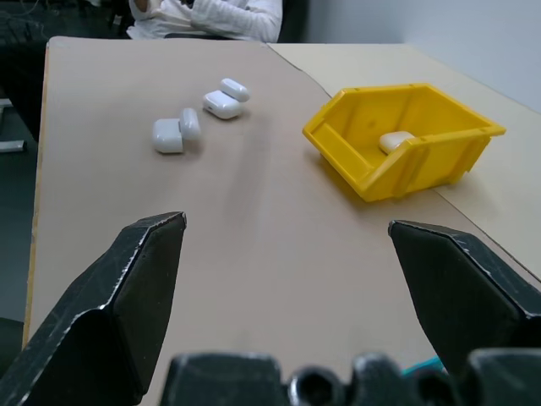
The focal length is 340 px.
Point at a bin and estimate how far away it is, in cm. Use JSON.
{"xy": [422, 156], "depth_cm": 31.0}
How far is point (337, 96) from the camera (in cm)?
36.5
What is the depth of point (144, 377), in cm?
6.6
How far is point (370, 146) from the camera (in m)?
0.420
